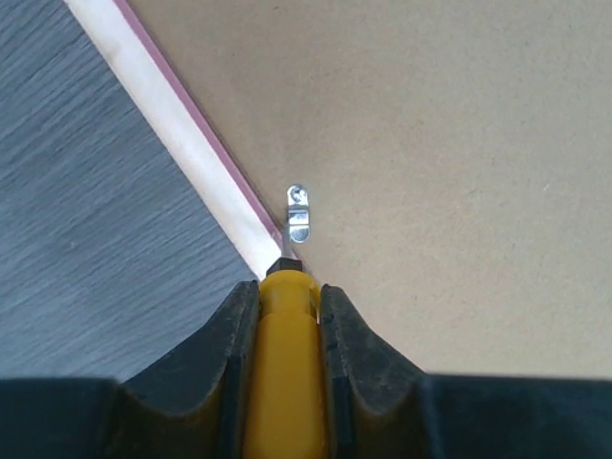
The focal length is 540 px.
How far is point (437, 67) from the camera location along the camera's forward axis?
7.49 inches

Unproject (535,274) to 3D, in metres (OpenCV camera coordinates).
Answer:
(0.093, 0.018, 0.220)

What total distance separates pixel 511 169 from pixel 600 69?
1.74 inches

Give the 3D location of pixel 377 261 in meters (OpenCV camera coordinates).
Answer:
(0.030, 0.014, 0.227)

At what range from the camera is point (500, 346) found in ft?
0.783

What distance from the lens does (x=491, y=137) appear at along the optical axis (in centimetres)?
19.8

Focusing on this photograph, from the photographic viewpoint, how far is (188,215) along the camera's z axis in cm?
22.7

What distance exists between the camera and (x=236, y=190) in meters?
0.209

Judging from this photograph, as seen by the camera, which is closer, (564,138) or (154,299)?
(564,138)

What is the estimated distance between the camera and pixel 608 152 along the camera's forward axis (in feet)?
0.643

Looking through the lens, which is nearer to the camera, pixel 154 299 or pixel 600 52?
pixel 600 52

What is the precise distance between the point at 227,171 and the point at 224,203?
0.045ft

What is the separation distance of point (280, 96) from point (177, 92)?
0.038m

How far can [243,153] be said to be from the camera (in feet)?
0.695

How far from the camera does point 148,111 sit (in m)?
0.198

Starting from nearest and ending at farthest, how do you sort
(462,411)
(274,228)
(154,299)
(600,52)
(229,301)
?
(462,411)
(229,301)
(600,52)
(274,228)
(154,299)

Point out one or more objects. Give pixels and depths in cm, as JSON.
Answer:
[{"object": "small metal clip", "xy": [297, 212], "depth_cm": 21.7}]

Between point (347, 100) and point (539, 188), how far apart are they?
0.080 metres
